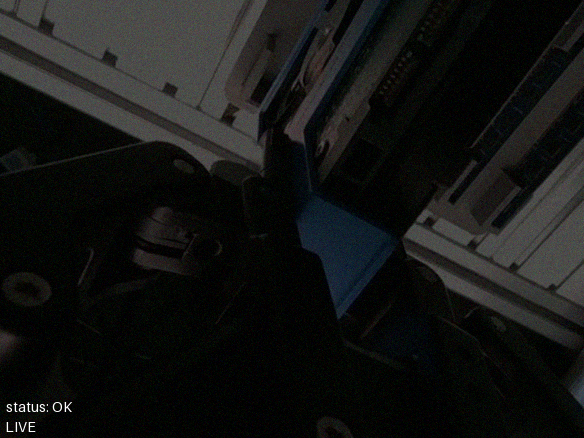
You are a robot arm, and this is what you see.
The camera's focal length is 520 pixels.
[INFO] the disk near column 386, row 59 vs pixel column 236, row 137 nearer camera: the disk near column 386, row 59
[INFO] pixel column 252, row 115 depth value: 329 millimetres
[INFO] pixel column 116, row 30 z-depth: 304 millimetres
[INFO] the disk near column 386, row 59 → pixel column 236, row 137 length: 220 millimetres
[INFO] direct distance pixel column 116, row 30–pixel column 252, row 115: 95 millimetres
